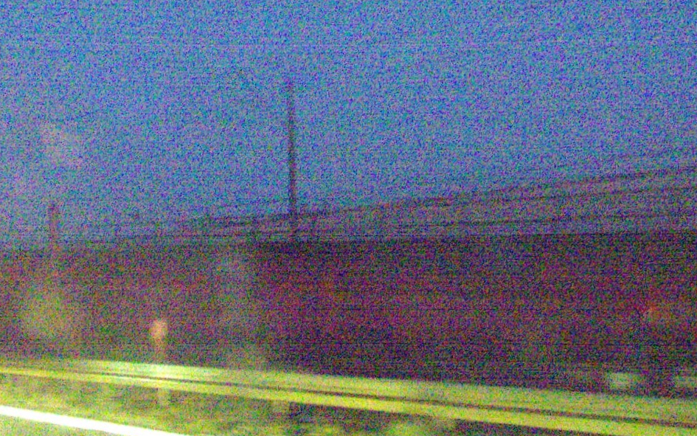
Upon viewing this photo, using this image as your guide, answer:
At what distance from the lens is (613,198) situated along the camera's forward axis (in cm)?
2400

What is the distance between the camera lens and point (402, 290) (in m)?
21.9

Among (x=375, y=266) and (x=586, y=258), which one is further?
(x=375, y=266)

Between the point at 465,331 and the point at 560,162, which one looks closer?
the point at 560,162

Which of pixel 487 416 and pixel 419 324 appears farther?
pixel 419 324

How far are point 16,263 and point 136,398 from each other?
24664 mm

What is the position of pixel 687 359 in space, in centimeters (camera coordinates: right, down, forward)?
(987, 410, 2228)

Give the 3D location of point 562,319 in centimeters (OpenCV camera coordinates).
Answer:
(698, 330, 2472)

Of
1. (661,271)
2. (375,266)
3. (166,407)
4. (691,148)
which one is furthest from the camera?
(691,148)

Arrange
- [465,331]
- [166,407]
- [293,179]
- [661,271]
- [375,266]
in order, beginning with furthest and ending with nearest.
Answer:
1. [293,179]
2. [465,331]
3. [375,266]
4. [661,271]
5. [166,407]

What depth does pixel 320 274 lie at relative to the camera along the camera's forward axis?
70.1 ft

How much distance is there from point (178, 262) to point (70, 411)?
1632 centimetres

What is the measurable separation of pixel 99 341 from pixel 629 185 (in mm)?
31280

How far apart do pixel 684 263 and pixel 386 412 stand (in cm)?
1099

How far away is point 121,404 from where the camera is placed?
952cm

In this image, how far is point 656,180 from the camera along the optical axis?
2322 centimetres

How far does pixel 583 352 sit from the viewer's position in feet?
79.2

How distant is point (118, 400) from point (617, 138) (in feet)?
61.0

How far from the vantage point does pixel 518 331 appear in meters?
25.6

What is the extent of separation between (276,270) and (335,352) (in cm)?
951

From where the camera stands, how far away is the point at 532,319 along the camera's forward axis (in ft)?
83.2

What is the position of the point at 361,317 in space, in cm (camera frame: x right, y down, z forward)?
(51, 398, 3001)

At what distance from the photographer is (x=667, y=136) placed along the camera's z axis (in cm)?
2289
